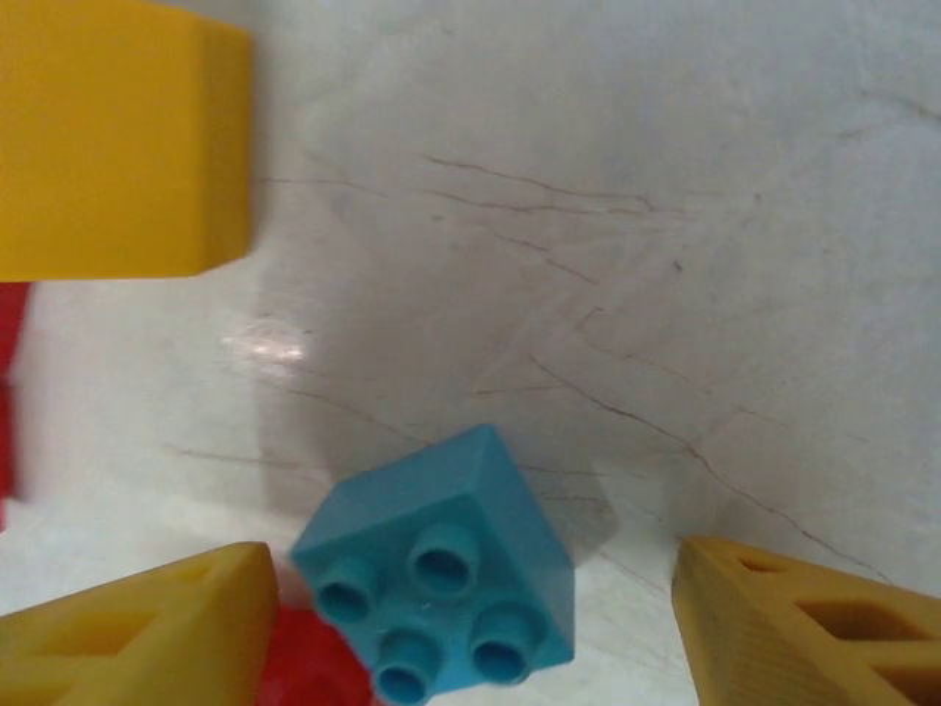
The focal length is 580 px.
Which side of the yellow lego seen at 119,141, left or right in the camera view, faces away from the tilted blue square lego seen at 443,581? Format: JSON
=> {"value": "left"}
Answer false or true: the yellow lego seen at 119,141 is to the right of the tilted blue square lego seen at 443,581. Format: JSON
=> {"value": "false"}
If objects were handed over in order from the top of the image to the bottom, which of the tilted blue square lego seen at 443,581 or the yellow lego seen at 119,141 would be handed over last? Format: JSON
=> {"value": "the tilted blue square lego"}
